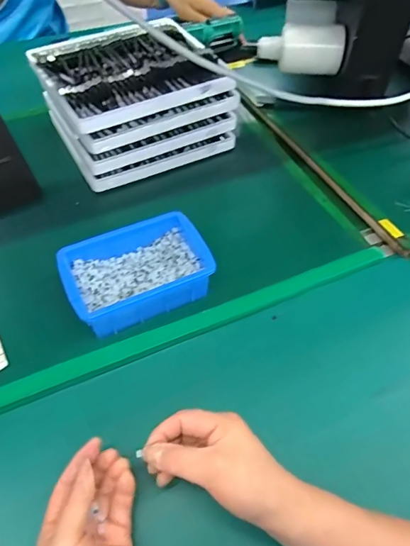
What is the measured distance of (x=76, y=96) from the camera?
512 millimetres

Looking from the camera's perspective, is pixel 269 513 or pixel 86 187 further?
pixel 86 187

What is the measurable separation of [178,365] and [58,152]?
0.357m

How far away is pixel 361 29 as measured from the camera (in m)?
0.604

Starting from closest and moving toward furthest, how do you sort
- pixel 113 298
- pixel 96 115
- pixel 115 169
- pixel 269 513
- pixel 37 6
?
pixel 269 513, pixel 113 298, pixel 96 115, pixel 115 169, pixel 37 6

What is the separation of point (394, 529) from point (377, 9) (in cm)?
61.8

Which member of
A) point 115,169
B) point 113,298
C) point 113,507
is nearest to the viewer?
point 113,507

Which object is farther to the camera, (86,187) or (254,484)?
(86,187)

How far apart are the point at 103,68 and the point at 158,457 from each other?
1.566ft

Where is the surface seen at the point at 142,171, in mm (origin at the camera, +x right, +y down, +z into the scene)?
(-87, -141, 590)

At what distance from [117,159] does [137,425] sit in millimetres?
340

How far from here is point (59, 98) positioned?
52.0 cm

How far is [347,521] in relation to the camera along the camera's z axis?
1.001ft

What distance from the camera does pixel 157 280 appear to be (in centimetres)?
45.2

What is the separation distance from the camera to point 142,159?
58.0 centimetres

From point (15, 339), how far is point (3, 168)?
27.9 centimetres

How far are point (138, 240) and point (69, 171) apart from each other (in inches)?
7.41

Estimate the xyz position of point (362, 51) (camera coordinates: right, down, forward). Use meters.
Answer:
(0.233, -0.327, 0.622)

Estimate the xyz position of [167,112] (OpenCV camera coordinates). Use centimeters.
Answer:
(-5.0, -21.5, 56.5)

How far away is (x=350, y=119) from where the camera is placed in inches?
25.83

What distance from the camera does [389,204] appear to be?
0.569 m

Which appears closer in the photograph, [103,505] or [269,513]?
[269,513]

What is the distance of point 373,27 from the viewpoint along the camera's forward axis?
595mm
